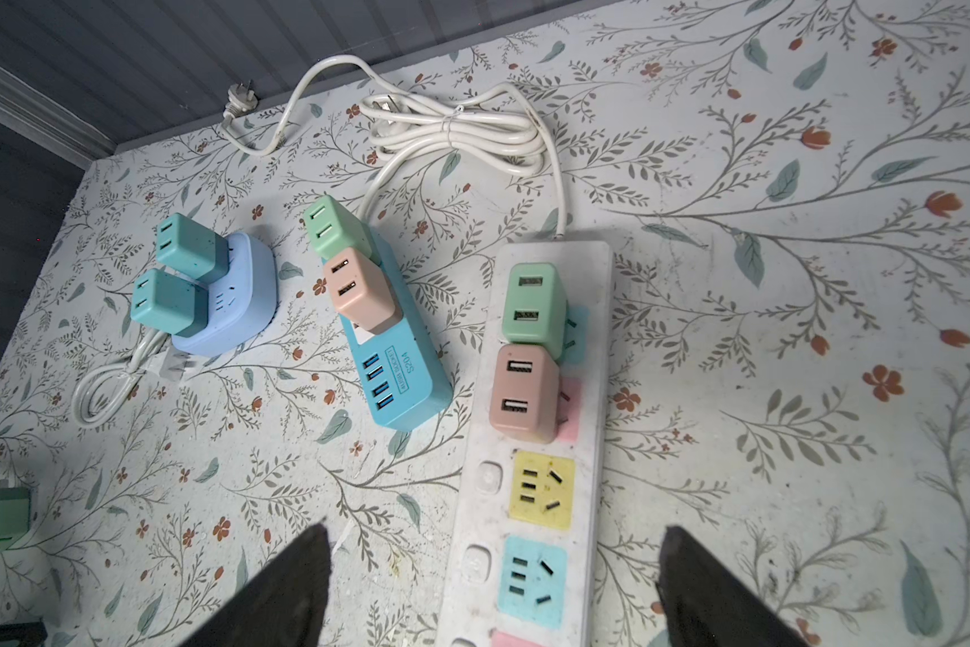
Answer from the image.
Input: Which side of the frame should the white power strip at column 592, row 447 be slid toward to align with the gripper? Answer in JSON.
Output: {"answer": "left"}
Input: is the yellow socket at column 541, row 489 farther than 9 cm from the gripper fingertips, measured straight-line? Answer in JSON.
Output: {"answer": true}
